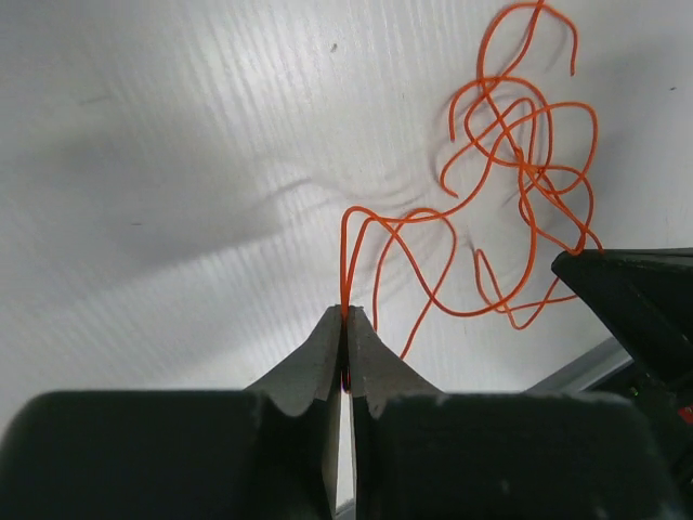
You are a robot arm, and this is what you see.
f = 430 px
Tell me the distance between the camera and point (521, 194). Give it in cm. No need to be exact. Just the number.
Answer:
22
Is point (590, 60) more distant from the camera than 30 cm? (Y/N)
Answer:
N
How far does the camera sit from point (40, 106)? Give it in cm. No need to be exact. Just the number.
Answer:
13
